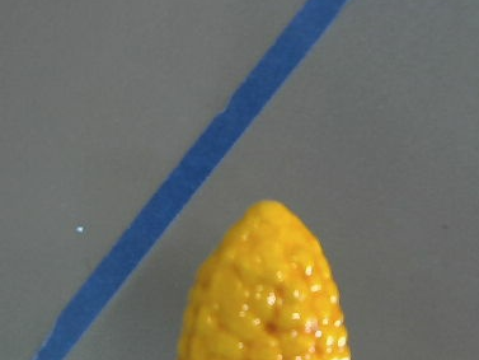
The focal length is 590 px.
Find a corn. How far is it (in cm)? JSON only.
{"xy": [263, 351], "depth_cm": 13.8}
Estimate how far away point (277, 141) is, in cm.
19.6
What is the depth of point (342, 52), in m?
0.191
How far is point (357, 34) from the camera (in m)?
0.190
